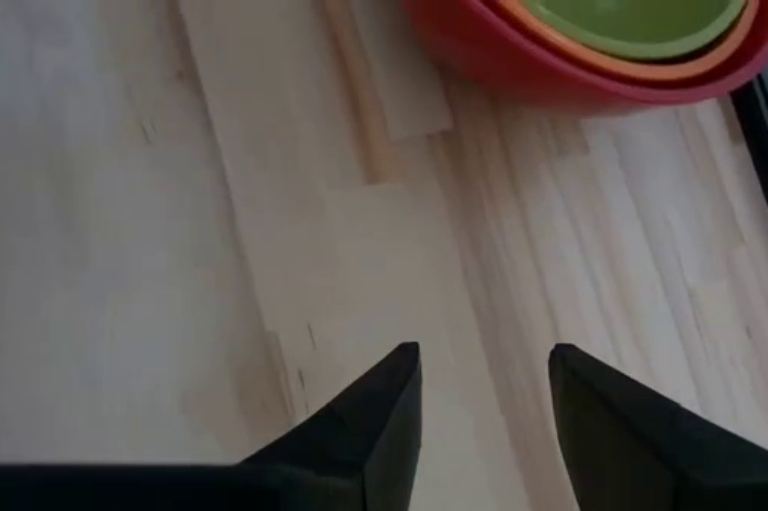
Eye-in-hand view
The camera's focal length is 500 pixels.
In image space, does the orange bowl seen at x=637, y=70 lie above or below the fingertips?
above
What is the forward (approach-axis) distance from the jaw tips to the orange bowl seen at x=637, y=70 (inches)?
6.1in
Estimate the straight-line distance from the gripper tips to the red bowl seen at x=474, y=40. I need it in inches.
6.6in
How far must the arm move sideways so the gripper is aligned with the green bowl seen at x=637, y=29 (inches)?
4.0in to the right
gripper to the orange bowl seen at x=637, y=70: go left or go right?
right
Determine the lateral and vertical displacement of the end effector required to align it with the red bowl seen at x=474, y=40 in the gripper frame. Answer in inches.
0.2in to the right, then 3.0in up
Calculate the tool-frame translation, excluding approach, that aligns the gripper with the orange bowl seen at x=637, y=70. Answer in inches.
3.3in to the right, then 2.5in up
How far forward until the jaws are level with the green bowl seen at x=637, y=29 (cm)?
21.3cm
